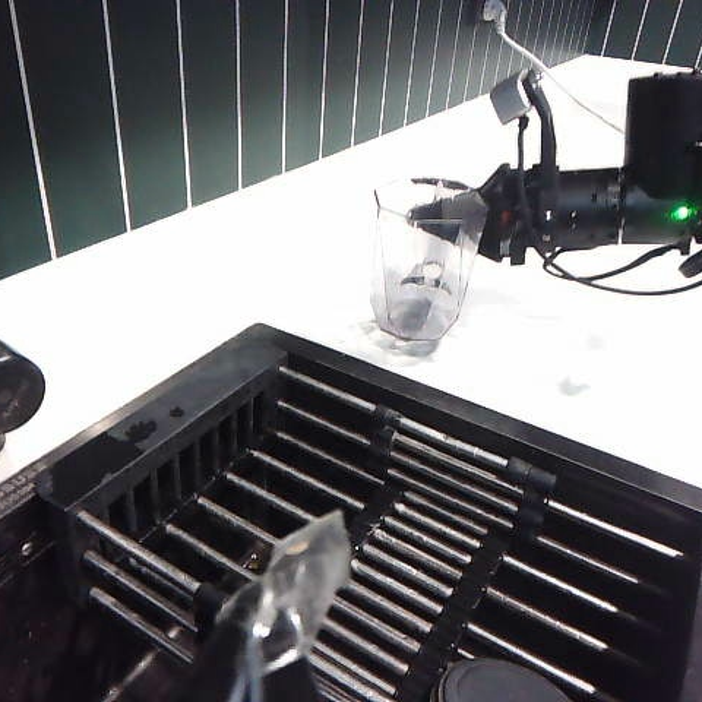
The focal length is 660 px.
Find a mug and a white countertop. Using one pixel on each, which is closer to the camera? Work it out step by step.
Mug: pixel (424, 261), depth ≈ 46.5 cm
White countertop: pixel (281, 234), depth ≈ 74.5 cm
Comparison: 46.5 < 74.5
Closer to the camera: mug
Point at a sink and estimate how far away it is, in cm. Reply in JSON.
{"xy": [135, 440], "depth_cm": 41.4}
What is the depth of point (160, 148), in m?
0.568
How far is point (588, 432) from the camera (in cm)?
46.3
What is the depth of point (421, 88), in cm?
96.3
